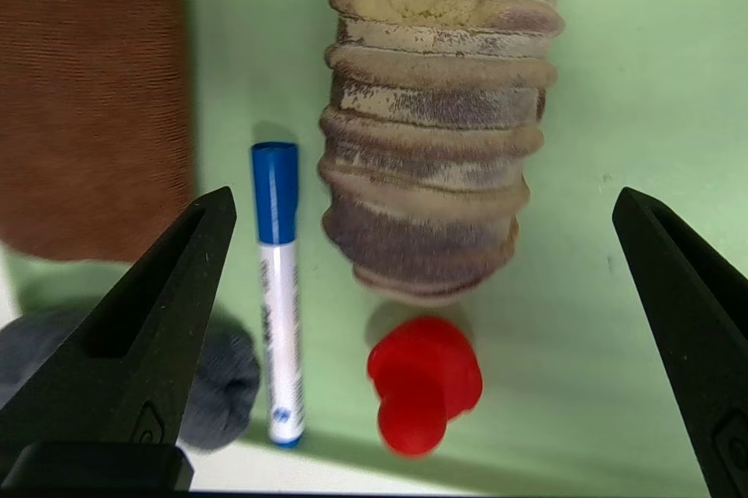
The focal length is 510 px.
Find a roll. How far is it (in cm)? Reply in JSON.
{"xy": [432, 125], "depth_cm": 14.0}
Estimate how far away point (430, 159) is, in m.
0.143
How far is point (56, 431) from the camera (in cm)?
6.6
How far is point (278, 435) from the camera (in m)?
0.236
